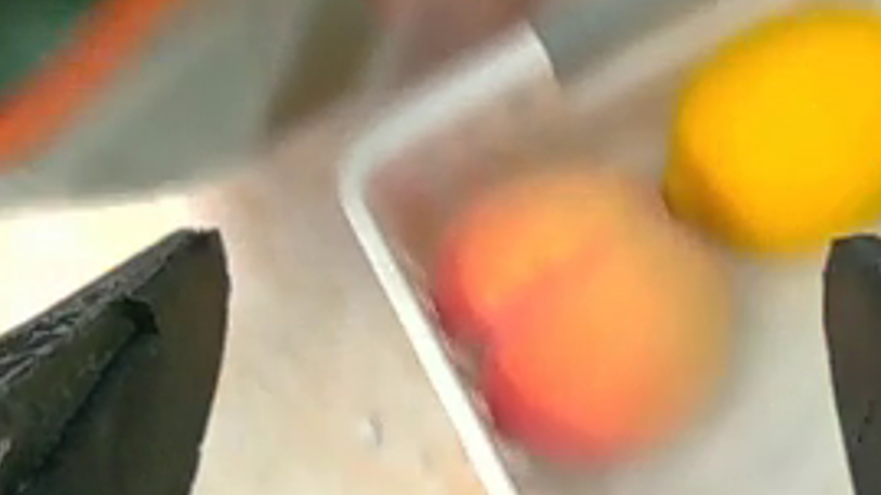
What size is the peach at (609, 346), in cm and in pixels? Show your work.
Physical size ≈ 7.6 cm
Opposite edges: (520, 179), (660, 442)
Size in the image = sqrt((660 - 520)^2 + (442 - 179)^2) = 298 px
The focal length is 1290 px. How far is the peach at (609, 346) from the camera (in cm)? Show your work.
Distance from the camera = focal length * physical size / size in the image = 1290 * 7.6 / 298 = 32.9 cm
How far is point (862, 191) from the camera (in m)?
0.352
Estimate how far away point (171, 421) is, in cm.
12.7
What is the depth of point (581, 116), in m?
0.376
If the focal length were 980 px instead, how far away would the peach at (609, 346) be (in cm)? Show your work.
Distance from the camera = focal length * physical size / size in the image = 980 * 7.6 / 298 = 25.0 cm
